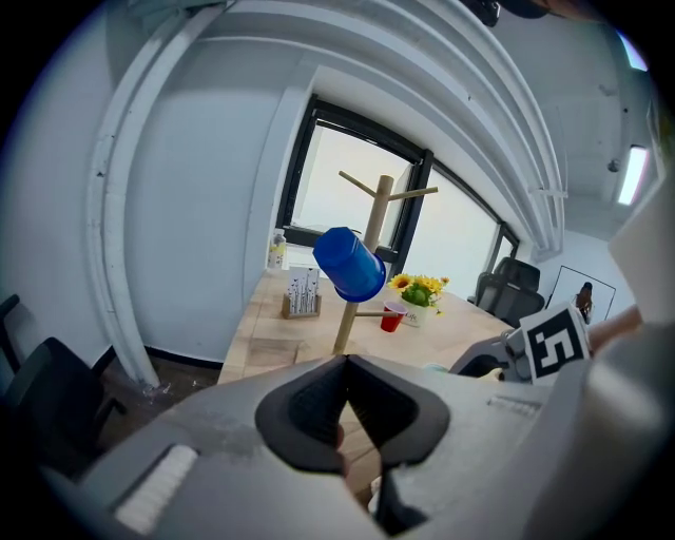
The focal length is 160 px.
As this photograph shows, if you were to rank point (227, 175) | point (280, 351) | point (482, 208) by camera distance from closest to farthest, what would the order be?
point (280, 351) < point (227, 175) < point (482, 208)

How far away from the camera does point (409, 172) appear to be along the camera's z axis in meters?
1.054

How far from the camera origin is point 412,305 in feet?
1.656

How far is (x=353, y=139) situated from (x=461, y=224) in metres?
1.323

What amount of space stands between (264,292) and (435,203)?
4.820ft

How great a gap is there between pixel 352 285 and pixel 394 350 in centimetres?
30.1

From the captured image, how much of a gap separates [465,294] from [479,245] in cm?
66.3

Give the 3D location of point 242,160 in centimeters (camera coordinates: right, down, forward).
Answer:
(-41.6, -47.4, 51.3)

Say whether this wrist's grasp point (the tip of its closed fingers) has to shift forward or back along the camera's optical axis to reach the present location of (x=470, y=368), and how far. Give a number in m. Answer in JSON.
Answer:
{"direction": "forward", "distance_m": 0.058}

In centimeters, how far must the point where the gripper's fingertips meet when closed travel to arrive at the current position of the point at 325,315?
36.2

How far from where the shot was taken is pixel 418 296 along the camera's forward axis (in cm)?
49.1

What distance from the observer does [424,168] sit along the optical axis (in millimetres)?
996

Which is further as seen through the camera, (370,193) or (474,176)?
(474,176)

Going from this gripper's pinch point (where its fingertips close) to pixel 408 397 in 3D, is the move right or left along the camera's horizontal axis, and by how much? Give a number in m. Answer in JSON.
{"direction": "right", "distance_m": 0.018}

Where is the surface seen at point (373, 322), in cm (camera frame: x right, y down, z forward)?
(10.0, 15.1, 49.0)

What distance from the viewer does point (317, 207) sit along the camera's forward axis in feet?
3.311

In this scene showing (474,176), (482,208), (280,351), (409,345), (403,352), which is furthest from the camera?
(482,208)

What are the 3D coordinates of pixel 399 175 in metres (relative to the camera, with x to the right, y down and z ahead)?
(0.432, -0.756, 1.057)

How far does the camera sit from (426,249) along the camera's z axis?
1.343m

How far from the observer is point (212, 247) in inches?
23.25

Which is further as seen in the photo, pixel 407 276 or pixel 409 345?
pixel 407 276

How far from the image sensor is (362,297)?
19.2 centimetres

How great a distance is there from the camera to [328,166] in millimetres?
927

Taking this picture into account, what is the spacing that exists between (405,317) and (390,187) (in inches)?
17.28

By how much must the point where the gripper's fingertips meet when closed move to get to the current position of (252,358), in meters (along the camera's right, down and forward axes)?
(-0.175, 0.102, 0.144)

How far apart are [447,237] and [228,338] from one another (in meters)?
1.933
